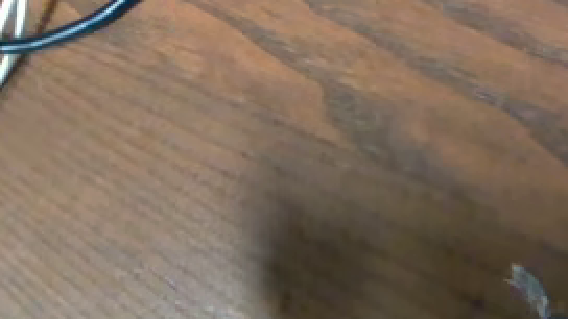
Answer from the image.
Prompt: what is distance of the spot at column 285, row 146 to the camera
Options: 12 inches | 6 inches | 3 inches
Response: 6 inches

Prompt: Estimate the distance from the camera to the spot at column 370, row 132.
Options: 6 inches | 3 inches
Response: 6 inches

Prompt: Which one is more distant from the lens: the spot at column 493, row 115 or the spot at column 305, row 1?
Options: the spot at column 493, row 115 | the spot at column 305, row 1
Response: the spot at column 305, row 1

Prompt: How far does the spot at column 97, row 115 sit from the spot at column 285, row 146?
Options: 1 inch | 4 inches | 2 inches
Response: 2 inches

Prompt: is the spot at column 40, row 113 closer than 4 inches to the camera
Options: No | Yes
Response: No

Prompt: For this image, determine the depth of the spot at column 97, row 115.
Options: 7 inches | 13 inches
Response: 7 inches

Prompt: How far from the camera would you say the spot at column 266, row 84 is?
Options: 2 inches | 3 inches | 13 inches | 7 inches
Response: 7 inches

